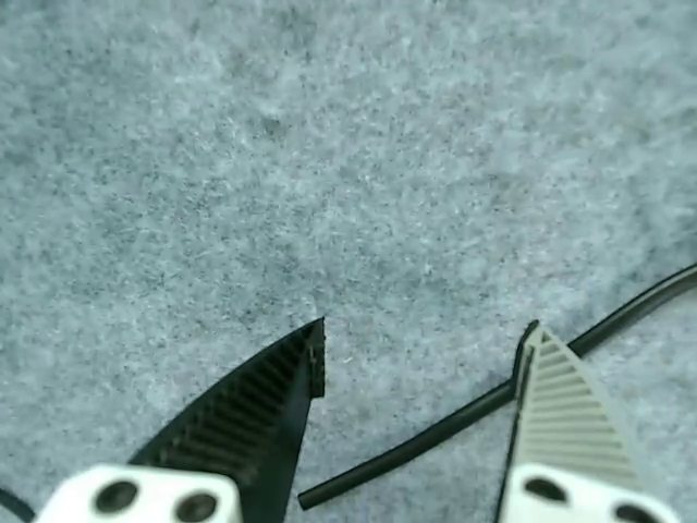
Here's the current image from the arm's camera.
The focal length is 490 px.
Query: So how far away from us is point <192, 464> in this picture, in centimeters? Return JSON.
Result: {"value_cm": 8.2}
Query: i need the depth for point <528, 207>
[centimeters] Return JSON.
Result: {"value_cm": 12.0}
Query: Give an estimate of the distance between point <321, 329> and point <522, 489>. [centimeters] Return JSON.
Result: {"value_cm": 6.2}
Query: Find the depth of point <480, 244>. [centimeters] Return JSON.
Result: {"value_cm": 12.4}
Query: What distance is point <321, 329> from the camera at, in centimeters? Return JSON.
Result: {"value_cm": 12.6}
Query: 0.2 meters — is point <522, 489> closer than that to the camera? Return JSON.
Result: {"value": true}
